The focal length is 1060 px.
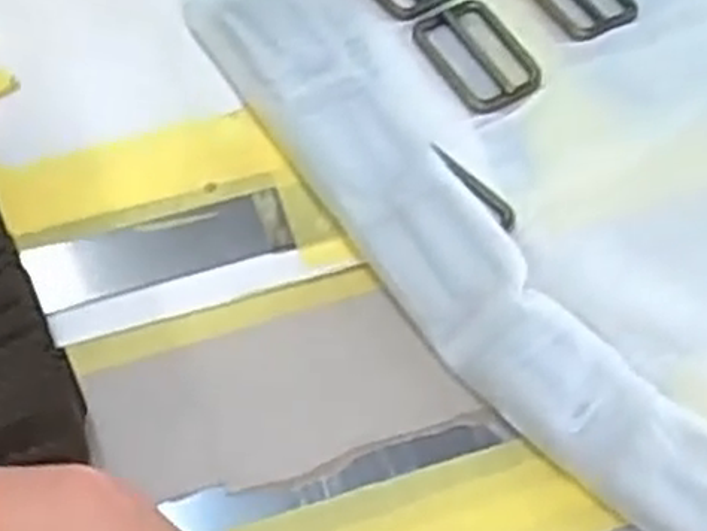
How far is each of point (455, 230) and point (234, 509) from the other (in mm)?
101

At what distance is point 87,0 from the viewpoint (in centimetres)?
36.6

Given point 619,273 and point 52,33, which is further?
point 52,33

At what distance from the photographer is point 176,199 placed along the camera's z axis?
1.073 ft

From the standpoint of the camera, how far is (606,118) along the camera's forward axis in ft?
1.133

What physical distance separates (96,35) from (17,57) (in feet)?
0.091

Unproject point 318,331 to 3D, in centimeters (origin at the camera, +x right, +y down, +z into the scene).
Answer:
(-1.0, 1.9, 30.8)

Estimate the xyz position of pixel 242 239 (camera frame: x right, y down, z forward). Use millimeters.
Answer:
(-34, -8, 322)

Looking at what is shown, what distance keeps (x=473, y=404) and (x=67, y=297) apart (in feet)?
0.394

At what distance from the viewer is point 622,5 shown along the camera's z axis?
0.375 m

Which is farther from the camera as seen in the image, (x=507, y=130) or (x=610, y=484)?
(x=507, y=130)

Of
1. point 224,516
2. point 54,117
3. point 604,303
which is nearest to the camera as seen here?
point 224,516

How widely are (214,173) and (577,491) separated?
14.5 centimetres

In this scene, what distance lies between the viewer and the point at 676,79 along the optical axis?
1.153 ft

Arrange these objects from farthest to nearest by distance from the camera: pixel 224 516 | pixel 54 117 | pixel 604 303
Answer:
pixel 54 117 → pixel 604 303 → pixel 224 516

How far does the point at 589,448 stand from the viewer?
0.285 meters

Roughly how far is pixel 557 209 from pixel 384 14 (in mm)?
96

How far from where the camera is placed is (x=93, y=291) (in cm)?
30.7

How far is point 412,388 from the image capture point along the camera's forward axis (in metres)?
0.297

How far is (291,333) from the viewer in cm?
30.7

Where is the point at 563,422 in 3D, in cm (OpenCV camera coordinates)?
(5.7, 4.3, 28.8)

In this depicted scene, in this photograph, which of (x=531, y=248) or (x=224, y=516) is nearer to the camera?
(x=224, y=516)

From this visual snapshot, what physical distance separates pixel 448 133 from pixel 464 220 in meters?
0.045
